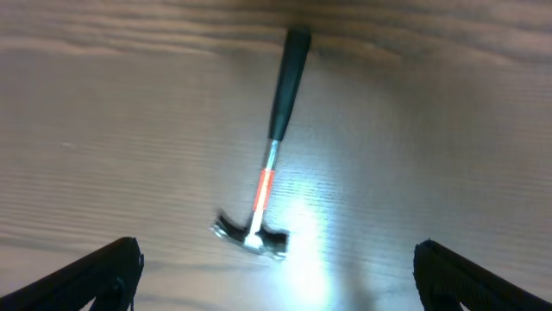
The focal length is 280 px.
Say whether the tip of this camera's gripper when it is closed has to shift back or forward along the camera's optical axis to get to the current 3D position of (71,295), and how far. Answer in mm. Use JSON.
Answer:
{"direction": "back", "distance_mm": 30}

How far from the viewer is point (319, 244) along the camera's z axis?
243 mm

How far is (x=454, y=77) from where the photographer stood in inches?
7.81

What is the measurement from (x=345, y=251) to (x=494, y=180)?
12.9cm

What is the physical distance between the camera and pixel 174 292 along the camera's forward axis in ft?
0.903

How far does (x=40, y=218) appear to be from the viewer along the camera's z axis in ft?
0.901

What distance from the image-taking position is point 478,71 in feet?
0.641

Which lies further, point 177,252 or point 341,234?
point 177,252

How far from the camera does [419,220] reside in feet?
0.743

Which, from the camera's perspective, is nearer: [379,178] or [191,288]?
[379,178]

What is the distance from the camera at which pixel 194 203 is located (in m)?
0.248

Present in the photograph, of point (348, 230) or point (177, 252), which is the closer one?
point (348, 230)

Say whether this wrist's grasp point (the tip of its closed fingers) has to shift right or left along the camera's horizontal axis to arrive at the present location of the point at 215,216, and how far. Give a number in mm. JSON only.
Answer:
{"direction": "left", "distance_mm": 55}

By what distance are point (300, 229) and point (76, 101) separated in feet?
0.731

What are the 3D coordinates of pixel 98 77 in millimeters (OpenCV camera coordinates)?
(-150, -66, 232)

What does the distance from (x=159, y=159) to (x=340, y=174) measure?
0.154 m

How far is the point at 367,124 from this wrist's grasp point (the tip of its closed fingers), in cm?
14.9

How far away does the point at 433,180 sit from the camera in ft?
0.714

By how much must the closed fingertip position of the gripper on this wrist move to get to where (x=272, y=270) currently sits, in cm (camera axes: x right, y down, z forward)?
(-0.4, 7.1, 16.0)

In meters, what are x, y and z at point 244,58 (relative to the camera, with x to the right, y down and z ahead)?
(-0.026, -0.075, 0.214)

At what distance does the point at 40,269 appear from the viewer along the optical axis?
29.1 centimetres

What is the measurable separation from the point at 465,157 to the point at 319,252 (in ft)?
0.455

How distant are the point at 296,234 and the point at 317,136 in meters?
0.087

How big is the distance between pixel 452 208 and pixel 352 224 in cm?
7.9

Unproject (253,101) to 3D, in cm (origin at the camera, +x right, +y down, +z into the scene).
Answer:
(-2.0, -4.3, 22.1)
